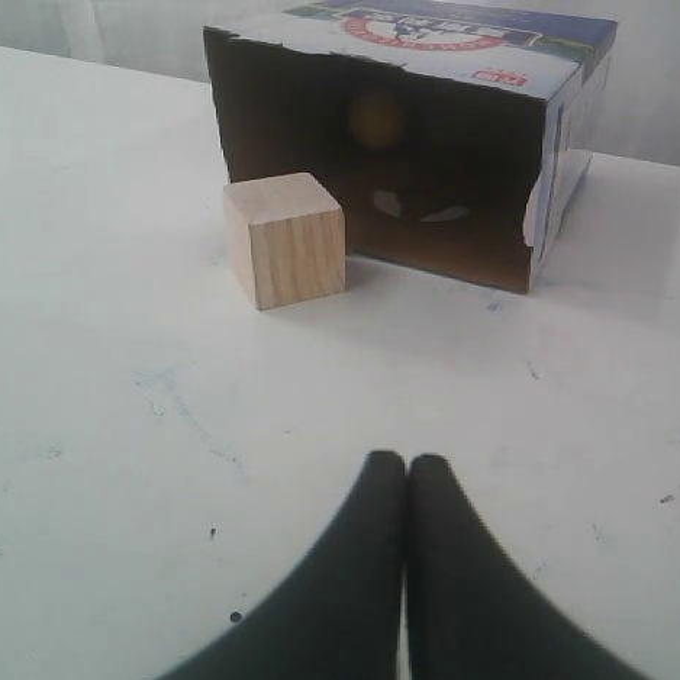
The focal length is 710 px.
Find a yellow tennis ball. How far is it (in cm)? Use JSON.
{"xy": [377, 119], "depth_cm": 45.3}
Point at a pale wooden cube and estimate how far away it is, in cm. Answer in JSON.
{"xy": [284, 221], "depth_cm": 42.3}
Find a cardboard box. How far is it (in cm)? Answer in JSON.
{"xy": [500, 87], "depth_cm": 41.2}
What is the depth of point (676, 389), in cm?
40.3
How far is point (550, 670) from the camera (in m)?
0.062
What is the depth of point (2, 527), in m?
0.308
